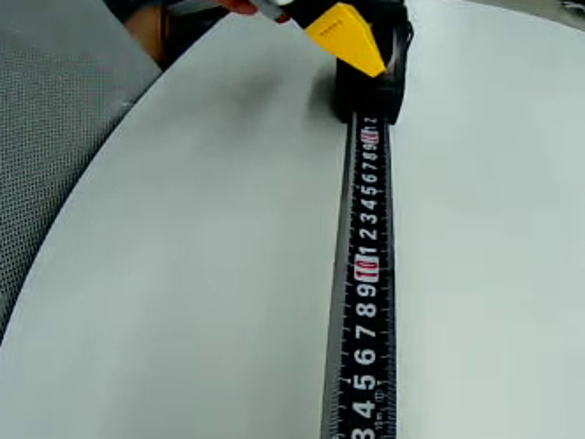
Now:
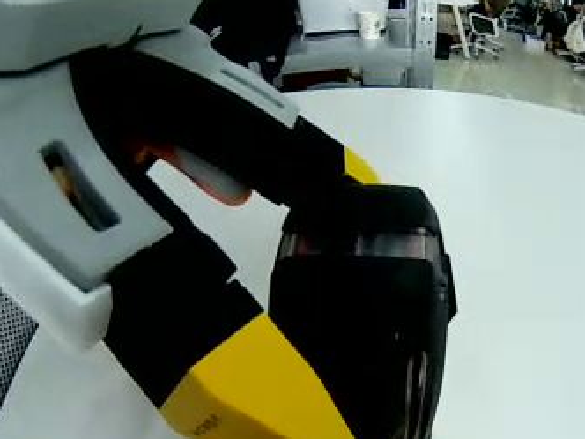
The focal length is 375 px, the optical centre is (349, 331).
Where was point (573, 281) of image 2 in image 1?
[497, 75]
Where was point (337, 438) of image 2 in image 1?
[367, 40]
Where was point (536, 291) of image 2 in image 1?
[471, 75]
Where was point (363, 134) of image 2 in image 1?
hidden
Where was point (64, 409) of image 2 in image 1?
[169, 131]
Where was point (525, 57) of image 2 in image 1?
out of view
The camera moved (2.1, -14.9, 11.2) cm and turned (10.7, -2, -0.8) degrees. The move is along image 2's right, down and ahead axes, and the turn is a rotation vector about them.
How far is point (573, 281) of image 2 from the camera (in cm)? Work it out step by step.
Same point in image 1: (497, 75)
Lens distortion: too large to triangulate
Depth ≈ 18.3 cm
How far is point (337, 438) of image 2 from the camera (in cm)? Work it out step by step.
Same point in image 1: (367, 40)
Lens distortion: too large to triangulate
Depth ≈ 7.5 cm
